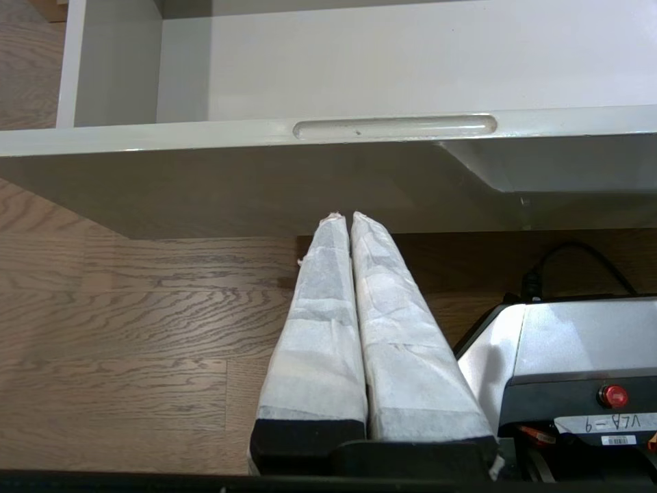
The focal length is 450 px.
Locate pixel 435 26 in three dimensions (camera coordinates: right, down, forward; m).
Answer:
(0.123, -0.255, 0.522)

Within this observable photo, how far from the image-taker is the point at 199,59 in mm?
520

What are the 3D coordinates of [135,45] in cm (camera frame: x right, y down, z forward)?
(-20.1, -20.9, 45.3)

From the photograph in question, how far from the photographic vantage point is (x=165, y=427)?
2.592 feet

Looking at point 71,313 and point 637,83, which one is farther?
point 71,313

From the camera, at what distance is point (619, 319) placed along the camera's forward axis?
58.9 centimetres

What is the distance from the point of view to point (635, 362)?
0.577 meters

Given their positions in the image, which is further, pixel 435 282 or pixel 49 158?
pixel 435 282

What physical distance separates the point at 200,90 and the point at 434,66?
0.270 meters

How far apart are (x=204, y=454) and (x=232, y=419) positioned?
0.078 metres

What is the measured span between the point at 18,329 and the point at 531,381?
90.5 cm

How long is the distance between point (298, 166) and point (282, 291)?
569 millimetres

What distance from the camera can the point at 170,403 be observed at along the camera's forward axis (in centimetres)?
79.9

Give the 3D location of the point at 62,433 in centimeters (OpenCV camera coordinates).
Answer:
(-49.5, 34.8, 79.2)

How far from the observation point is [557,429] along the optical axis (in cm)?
57.3

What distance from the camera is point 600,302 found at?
0.596m

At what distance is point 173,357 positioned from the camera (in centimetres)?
81.6

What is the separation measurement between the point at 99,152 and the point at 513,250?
0.764 m

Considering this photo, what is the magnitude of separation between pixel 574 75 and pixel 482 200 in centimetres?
24.7

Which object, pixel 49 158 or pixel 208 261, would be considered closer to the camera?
pixel 49 158

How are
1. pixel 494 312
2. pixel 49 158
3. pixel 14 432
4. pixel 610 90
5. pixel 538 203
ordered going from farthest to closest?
pixel 14 432
pixel 494 312
pixel 610 90
pixel 538 203
pixel 49 158

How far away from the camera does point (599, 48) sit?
0.513 metres

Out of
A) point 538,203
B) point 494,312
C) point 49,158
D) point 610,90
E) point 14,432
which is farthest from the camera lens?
point 14,432
